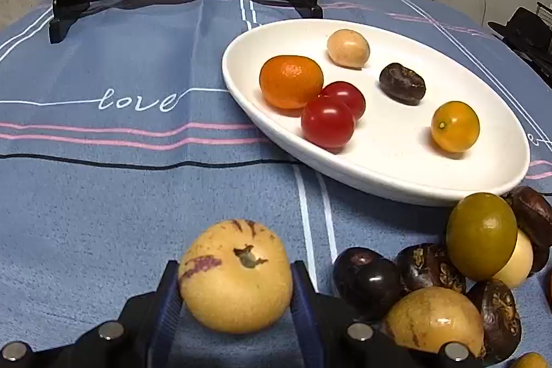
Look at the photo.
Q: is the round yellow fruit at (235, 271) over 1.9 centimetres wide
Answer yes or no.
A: yes
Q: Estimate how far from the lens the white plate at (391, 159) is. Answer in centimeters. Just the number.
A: 20.0
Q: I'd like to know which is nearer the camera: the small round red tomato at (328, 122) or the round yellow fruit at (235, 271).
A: round yellow fruit
